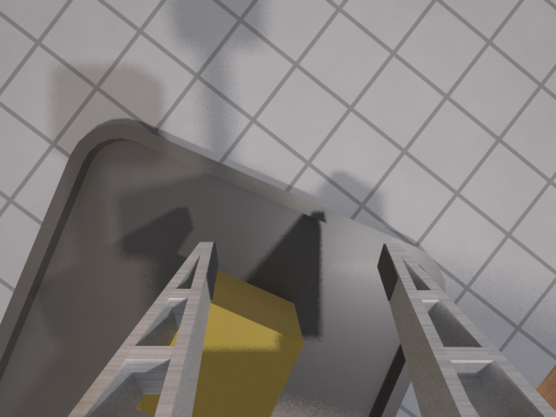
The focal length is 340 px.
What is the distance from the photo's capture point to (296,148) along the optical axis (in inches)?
7.38

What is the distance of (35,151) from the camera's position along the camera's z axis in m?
0.183

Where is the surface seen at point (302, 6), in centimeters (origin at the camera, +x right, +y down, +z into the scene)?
(1.3, -11.1, 18.5)

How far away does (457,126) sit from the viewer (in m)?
0.190

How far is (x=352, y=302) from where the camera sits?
0.188m

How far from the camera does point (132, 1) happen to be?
0.596ft

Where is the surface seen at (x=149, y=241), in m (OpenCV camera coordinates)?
(-0.070, 0.018, 0.184)

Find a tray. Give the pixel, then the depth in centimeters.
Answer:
[144, 237], 18.3 centimeters

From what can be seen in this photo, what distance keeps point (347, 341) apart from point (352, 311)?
0.057 ft

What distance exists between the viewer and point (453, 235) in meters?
0.192

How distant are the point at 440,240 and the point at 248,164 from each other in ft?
0.385

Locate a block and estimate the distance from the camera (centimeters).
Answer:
(242,352), 13.5 centimeters

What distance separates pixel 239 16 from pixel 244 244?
4.90 inches

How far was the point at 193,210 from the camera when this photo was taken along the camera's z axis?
184mm

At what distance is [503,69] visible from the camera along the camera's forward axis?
0.190 metres

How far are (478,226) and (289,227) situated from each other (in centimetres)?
10.8
